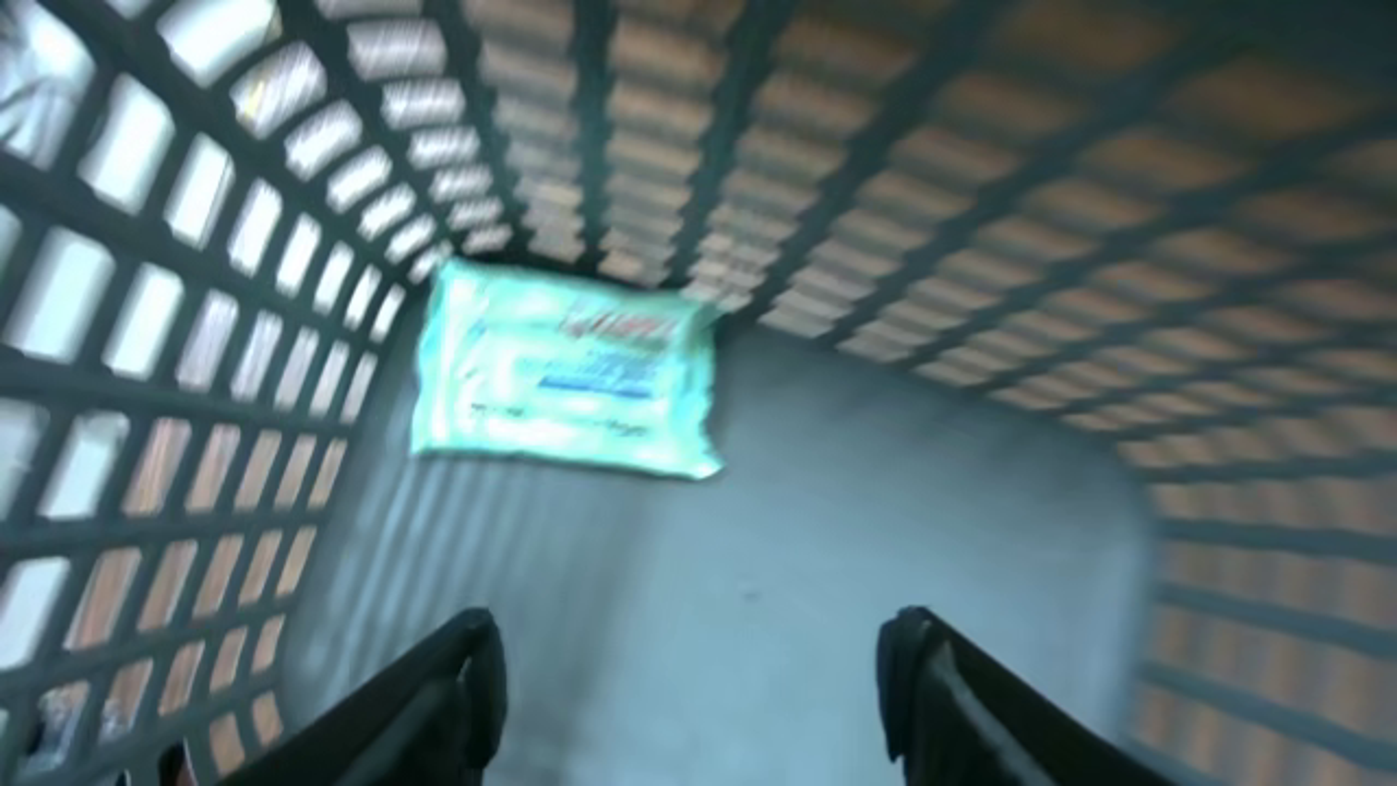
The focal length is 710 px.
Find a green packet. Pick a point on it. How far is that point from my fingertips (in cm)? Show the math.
Where the fingertips would meet: pixel (693, 646), depth: about 9.5 cm
Green packet: pixel (564, 361), depth: about 28.6 cm
Forward = object depth - fingertip depth = 28.6 - 9.5 = 19.1 cm
Right of the fingertips: about -5.4 cm
Down from the fingertips: about -4.7 cm
Distance = sqrt(forward^2 + right^2 + down^2) = sqrt(19.1^2 + (-5.4)^2 + (-4.7)^2) = 20.4 cm
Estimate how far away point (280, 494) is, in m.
0.243
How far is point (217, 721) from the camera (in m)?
0.237
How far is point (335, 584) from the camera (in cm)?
28.6
